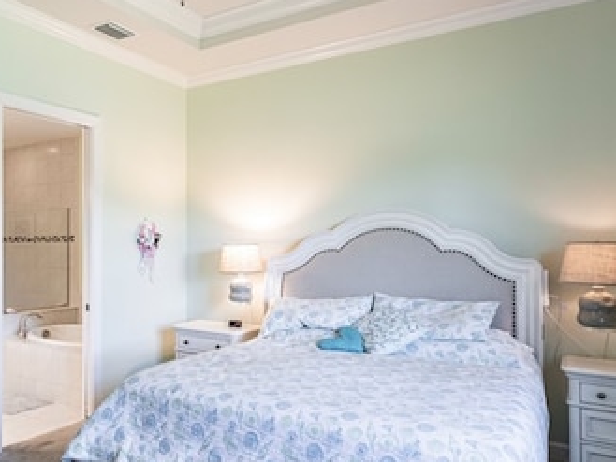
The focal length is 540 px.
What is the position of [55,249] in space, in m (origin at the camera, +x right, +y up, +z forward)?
(-2.99, -0.22, 5.98)

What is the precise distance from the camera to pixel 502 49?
3.92 m

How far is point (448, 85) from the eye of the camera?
13.3 ft

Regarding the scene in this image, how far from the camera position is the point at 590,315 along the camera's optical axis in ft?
11.2

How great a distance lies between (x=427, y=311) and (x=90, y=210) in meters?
2.46

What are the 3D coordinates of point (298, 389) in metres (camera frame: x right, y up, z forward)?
(-0.06, -0.71, 2.44)

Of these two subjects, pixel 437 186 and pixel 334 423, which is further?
pixel 437 186

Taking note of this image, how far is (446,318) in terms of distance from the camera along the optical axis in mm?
3466

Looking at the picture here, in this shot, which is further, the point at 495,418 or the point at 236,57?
the point at 236,57

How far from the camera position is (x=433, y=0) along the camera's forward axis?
3695mm

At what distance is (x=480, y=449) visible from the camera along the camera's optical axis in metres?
1.93

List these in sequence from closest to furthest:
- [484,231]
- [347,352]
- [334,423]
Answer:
[334,423]
[347,352]
[484,231]

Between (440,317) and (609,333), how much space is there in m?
0.97

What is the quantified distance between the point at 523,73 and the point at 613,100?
0.52 m

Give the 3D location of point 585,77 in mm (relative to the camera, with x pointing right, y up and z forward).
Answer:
(1618, 926, 3728)

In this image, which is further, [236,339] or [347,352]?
[236,339]

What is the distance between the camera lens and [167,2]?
12.2 feet

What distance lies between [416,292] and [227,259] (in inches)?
56.0

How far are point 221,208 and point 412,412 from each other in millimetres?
2962

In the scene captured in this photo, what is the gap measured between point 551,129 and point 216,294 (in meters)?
2.76

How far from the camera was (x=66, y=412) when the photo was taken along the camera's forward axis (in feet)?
13.5

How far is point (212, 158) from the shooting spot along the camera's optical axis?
4835 mm

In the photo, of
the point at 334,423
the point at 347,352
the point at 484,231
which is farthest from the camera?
the point at 484,231
